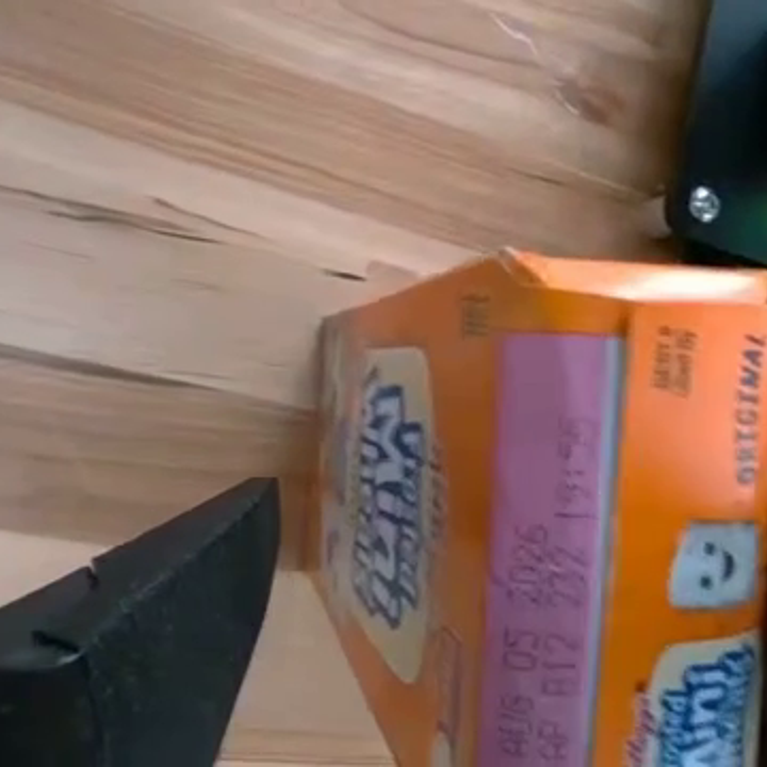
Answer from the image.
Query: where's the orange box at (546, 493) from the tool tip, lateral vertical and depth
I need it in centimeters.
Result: 0.1 centimeters to the right; 1.8 centimeters up; 3.0 centimeters back.
